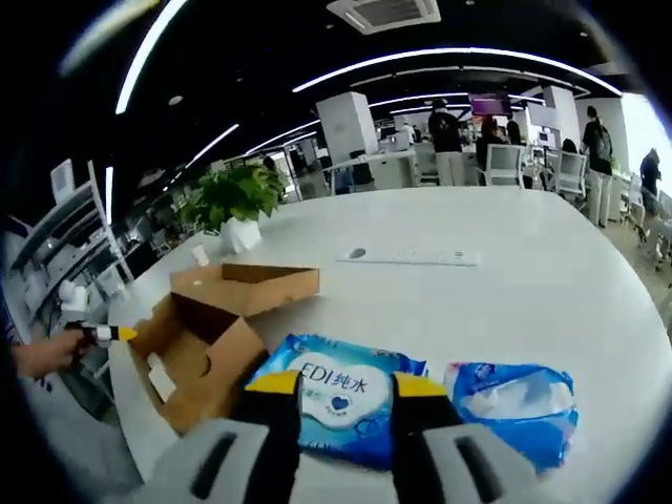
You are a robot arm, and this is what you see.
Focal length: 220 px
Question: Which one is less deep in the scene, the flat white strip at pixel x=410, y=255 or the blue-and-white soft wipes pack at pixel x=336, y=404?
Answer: The blue-and-white soft wipes pack, I think.

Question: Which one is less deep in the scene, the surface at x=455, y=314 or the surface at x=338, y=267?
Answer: The surface at x=455, y=314, I think.

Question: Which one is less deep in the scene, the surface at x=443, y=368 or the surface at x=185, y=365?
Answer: The surface at x=443, y=368, I think.

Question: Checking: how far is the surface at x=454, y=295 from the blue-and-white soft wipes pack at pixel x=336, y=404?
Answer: Somewhere around 22.3 cm.

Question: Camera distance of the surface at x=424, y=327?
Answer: Its depth is about 26.4 cm.

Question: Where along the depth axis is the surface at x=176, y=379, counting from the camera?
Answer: Depth: 25.7 cm.

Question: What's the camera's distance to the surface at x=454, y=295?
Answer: Close to 29.4 cm.

